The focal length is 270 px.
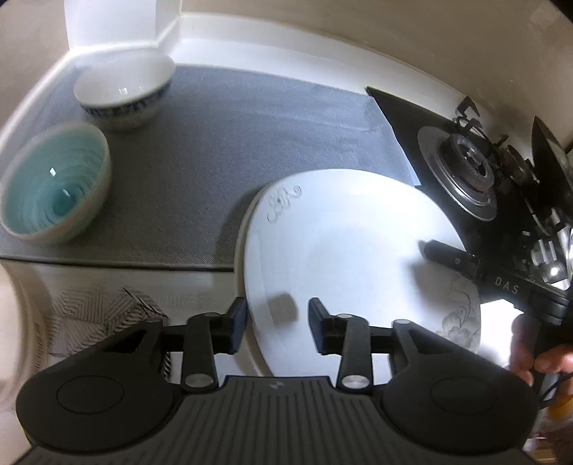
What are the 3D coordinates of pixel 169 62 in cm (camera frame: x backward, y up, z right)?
(-23.7, 20.0, -12.7)

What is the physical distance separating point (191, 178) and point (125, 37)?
27.5 centimetres

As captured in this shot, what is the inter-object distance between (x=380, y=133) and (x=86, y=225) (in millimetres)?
376

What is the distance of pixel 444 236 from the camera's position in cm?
20.6

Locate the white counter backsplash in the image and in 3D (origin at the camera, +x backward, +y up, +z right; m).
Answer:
[287,43], at (-0.417, 0.375, 0.013)

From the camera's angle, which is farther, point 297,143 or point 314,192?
point 297,143

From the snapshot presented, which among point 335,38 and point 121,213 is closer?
point 121,213

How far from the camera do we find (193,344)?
7.7 centimetres

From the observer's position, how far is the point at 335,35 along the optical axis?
1.350ft

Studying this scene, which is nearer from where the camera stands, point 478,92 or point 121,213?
point 121,213

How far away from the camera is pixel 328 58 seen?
446mm

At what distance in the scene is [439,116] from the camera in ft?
1.54

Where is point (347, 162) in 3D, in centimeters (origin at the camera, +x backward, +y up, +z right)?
(-29.7, 8.6, 7.8)

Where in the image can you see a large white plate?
(344, 247)

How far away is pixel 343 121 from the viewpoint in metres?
0.34

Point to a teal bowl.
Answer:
(53, 186)

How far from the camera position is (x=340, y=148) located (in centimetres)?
30.7

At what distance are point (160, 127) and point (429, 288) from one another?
1.034 ft

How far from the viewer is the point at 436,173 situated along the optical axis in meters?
0.35

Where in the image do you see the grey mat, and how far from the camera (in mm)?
[229,143], 270 mm

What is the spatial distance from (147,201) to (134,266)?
0.205 feet
